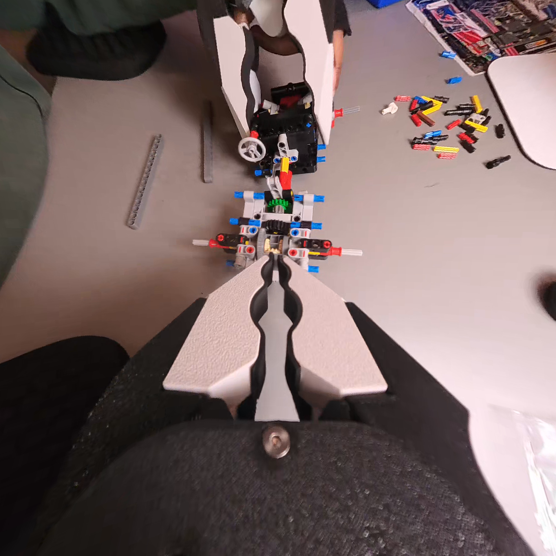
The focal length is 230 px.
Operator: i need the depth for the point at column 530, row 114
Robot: It's 25.1 cm away.
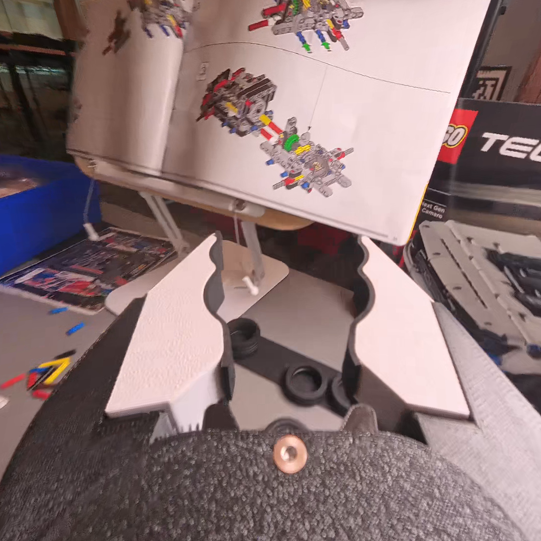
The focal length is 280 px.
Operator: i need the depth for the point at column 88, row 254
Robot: It's 47.6 cm away.
